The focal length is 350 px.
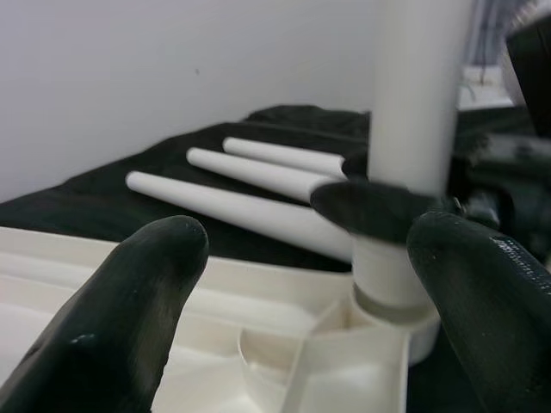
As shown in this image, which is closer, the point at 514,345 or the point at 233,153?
the point at 514,345

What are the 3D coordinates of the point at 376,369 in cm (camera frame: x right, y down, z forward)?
(5.4, 9.5, 19.9)

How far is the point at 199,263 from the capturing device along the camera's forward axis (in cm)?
9.3

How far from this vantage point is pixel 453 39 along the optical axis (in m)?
0.151

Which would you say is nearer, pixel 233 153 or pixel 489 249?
pixel 489 249

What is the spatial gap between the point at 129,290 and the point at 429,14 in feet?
0.513

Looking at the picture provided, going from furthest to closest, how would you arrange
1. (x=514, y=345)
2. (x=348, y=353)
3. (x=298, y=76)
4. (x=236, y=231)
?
(x=298, y=76) > (x=236, y=231) > (x=348, y=353) > (x=514, y=345)

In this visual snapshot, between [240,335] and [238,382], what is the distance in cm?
2.5

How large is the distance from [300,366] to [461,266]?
0.432ft

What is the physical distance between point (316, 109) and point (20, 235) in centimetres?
59.1

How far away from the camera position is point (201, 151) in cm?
55.7

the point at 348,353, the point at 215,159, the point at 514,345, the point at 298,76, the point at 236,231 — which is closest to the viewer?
the point at 514,345

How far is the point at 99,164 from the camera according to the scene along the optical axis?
55.8 cm

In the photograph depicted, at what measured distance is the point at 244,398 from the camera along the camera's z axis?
0.623 feet

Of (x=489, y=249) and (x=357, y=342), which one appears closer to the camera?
(x=489, y=249)

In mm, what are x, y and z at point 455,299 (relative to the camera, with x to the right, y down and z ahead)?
(40, 22, 80)

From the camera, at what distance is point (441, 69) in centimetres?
15.4

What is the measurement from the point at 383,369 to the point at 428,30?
17.6cm

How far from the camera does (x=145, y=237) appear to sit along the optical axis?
8.0 cm

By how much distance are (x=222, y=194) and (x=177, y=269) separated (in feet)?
1.081

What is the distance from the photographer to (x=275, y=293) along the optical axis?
251 millimetres

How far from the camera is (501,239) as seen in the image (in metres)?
0.075

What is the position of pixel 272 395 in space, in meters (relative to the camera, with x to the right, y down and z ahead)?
(-0.005, 0.101, 0.183)
